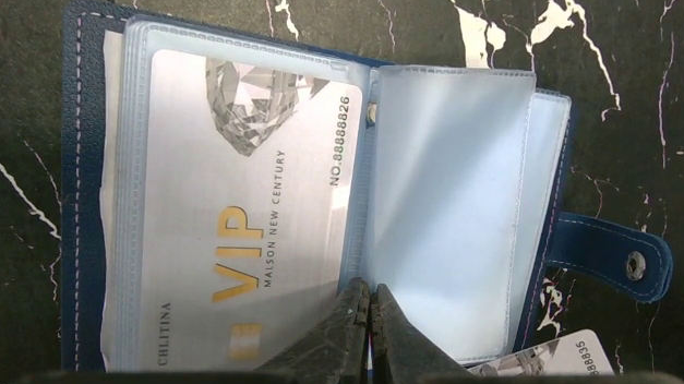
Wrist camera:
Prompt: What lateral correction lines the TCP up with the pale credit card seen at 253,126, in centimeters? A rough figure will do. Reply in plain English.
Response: Measured sideways from the fingers, the position of the pale credit card seen at 253,126 is 3cm left.

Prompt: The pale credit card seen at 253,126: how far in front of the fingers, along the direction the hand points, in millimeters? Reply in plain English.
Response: In the pointing direction, the distance still to close between the jaws and the pale credit card seen at 253,126 is 23mm.

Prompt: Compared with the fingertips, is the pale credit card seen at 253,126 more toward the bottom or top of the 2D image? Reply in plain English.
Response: The pale credit card seen at 253,126 is nearer the top of the 2D image than the fingertips.

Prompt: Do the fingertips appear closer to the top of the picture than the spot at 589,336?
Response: Yes.

